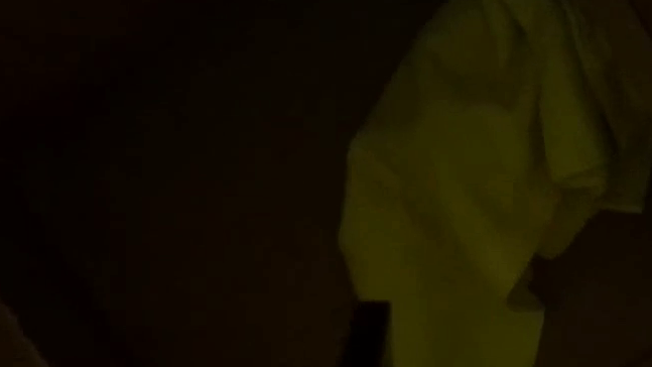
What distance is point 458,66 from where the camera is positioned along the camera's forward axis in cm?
35.1

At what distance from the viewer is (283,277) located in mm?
423

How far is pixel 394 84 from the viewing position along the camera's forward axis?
1.207 ft

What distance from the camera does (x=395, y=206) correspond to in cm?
37.6

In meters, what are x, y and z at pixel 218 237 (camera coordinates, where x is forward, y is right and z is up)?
(0.429, -0.059, -0.031)

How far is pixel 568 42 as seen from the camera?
32.5cm

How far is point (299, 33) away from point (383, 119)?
72 millimetres

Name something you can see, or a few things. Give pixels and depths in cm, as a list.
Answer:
- towel (459,190): 35.4 cm

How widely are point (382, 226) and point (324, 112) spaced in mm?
72

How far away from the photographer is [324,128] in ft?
1.34

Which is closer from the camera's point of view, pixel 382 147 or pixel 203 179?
pixel 382 147

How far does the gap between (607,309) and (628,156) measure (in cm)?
9.4

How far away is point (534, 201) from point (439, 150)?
52 millimetres

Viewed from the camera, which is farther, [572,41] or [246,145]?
[246,145]

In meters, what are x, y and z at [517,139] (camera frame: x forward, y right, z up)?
(0.339, 0.089, 0.021)

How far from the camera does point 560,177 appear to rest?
332mm

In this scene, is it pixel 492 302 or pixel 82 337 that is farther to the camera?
pixel 82 337

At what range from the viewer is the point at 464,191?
1.159 ft
